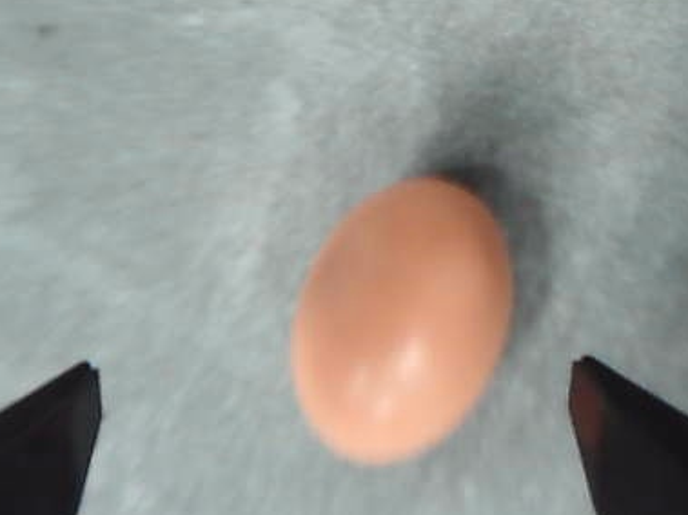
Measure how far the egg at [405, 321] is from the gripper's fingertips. Roughly 0.036 m.
